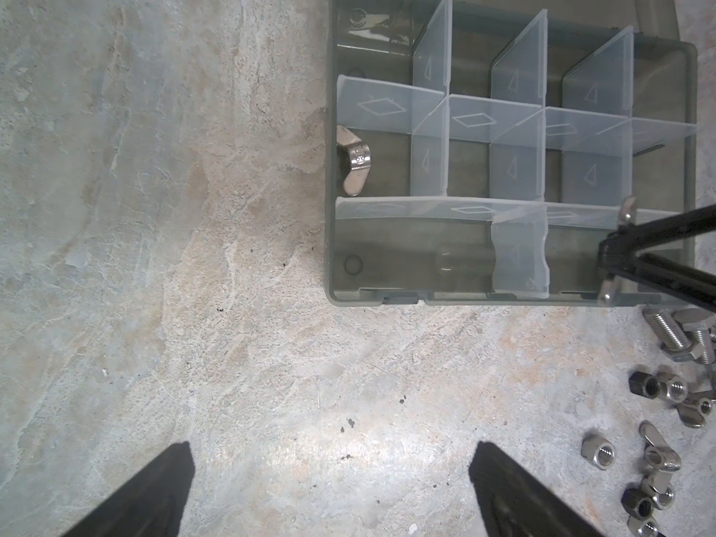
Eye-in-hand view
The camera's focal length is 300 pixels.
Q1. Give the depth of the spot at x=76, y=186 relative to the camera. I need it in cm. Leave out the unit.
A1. 19.5

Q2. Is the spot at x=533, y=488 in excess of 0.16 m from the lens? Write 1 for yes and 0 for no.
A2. 0

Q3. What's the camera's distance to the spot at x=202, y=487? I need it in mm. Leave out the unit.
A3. 206

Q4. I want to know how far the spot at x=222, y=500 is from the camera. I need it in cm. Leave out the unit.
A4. 20.9

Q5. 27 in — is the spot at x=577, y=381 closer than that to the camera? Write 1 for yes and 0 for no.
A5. 1

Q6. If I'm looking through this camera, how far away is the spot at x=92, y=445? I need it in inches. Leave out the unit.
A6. 7.4

